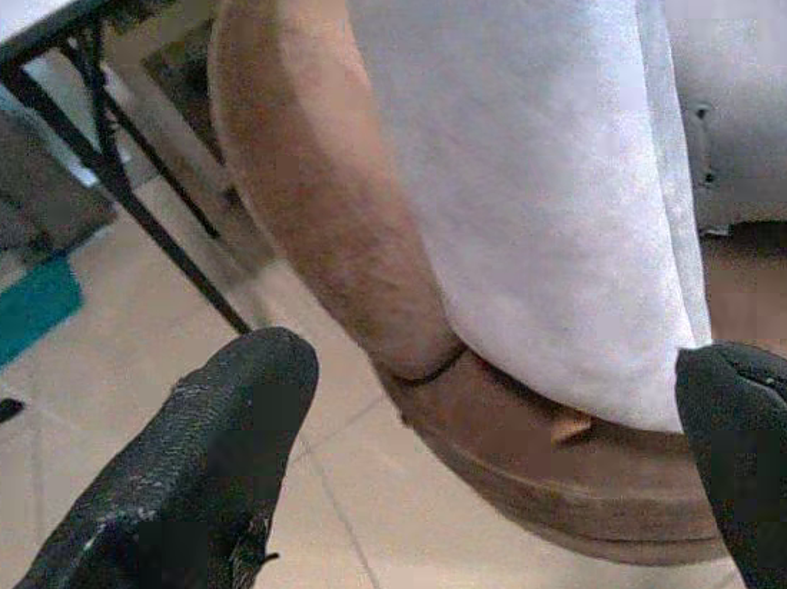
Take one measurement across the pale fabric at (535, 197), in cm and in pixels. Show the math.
Physical span ≈ 16.3 cm
Edges: (419, 217), (687, 173)
Apparent span = sqrt((687 - 419)^2 + (217 - 173)^2) = 272 px
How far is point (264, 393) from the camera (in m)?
0.080
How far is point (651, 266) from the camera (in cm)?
32.1
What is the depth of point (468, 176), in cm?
32.1
